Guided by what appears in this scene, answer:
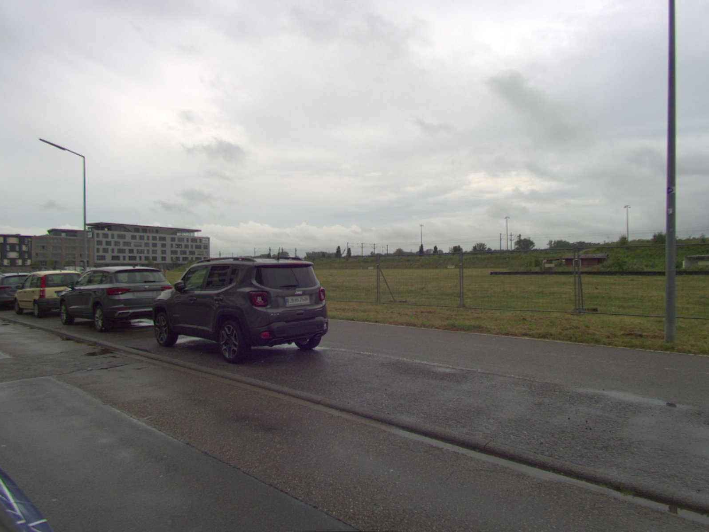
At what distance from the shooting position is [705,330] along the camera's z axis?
8.58 m

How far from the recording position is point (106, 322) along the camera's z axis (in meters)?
10.8

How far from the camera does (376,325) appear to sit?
1082 cm

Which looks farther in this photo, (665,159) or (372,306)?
(372,306)

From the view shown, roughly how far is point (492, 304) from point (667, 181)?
26.9 ft

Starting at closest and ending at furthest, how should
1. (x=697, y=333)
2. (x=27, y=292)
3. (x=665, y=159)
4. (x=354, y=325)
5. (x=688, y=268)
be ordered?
(x=665, y=159) → (x=697, y=333) → (x=354, y=325) → (x=27, y=292) → (x=688, y=268)

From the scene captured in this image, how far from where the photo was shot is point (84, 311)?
1139 centimetres

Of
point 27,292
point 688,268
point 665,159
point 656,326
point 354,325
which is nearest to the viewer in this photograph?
point 665,159

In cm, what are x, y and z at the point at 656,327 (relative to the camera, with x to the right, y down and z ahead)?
(609, 122, 896)

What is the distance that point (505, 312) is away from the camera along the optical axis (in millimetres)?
12282

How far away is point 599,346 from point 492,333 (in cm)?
207

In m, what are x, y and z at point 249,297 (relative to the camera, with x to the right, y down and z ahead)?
(-1.58, 0.47, 6.66)

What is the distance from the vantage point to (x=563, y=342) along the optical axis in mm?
8282

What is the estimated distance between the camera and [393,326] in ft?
34.3

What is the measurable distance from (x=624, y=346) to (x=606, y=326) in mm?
1886

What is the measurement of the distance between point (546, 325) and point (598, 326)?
3.26ft

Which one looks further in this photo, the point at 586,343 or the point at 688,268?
the point at 688,268

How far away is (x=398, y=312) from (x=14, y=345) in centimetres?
956

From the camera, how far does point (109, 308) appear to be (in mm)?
10627

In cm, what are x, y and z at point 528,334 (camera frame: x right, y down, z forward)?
(350, 134, 892)

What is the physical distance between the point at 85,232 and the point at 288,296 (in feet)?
84.4

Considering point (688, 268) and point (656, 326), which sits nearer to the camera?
point (656, 326)

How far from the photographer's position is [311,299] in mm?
7444
